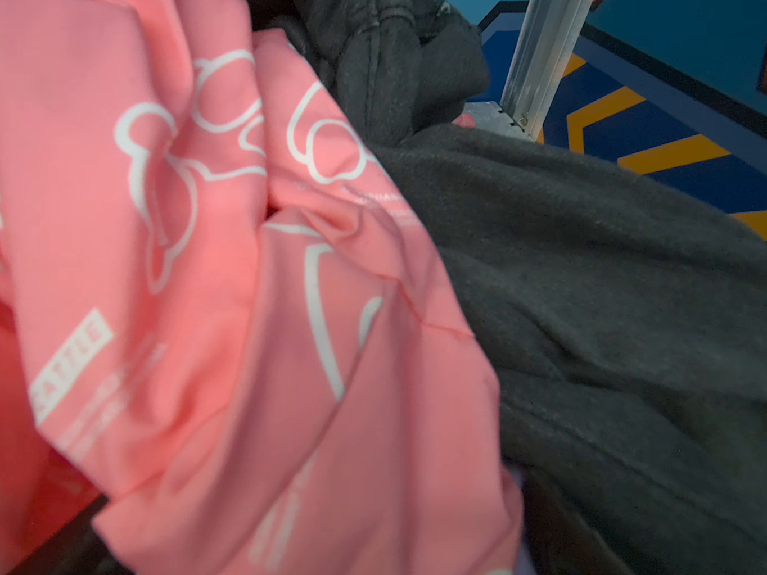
- Scanning this image left to right, as in English, would you reach the coral-pink cloth at pixel (116, 234) after or before the centre?
- Before.
- Where should a text box go to avoid covering the coral-pink cloth at pixel (116, 234), right or left?
- Right.
- If this image were projected onto a see-through screen, is the dark grey cloth at pixel (690, 365) on the right or left for viewers behind the screen?
- Left.
